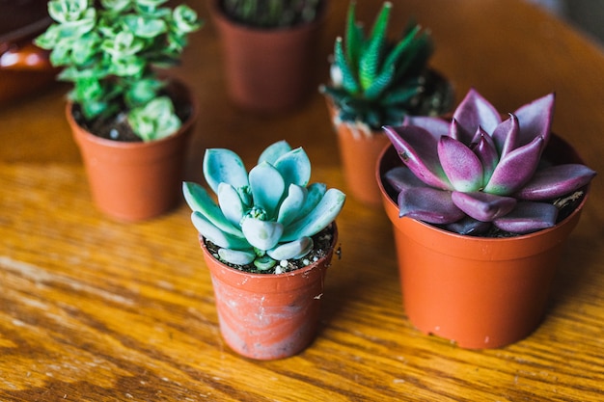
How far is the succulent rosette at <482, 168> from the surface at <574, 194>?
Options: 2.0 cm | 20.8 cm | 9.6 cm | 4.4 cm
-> 4.4 cm
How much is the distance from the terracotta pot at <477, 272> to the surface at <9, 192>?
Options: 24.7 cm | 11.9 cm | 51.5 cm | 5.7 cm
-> 24.7 cm
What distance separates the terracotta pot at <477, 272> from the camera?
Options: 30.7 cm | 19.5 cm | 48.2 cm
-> 48.2 cm
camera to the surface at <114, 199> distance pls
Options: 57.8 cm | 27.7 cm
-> 57.8 cm
